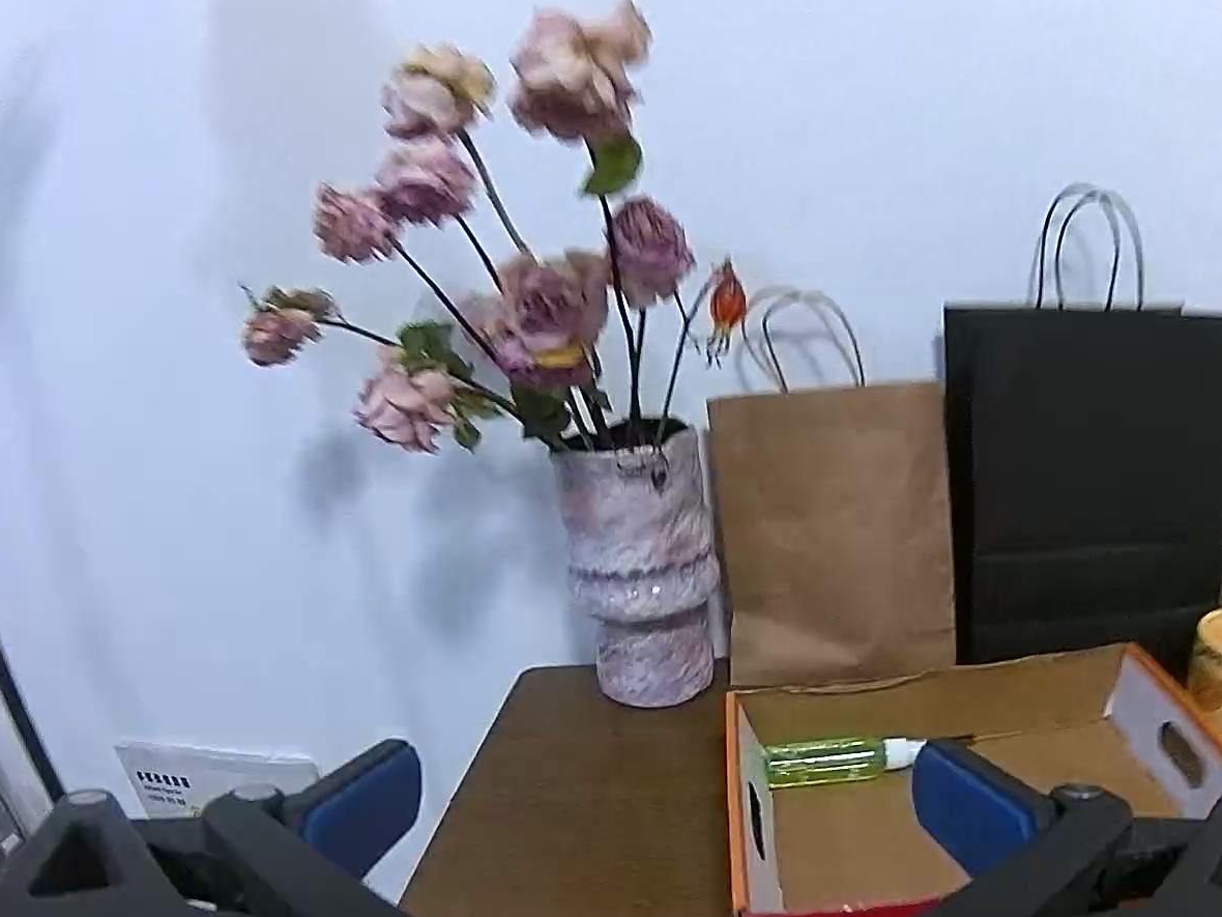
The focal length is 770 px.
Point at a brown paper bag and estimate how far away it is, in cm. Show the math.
Position in the image: (832, 493)
Edge pixels: (722, 543), (949, 527)
Size in the image = sqrt((949 - 722)^2 + (543 - 527)^2) = 228 px
Actual size ≈ 20.4 cm
Distance = focal length * actual size / size in the image = 770 * 20.4 / 228 = 68.9 cm
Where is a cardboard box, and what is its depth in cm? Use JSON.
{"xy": [832, 867], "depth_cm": 46.8}
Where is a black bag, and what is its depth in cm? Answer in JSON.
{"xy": [1085, 423], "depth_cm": 55.5}
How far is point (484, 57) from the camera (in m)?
0.603
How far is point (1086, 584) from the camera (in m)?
0.596
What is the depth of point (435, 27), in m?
0.595
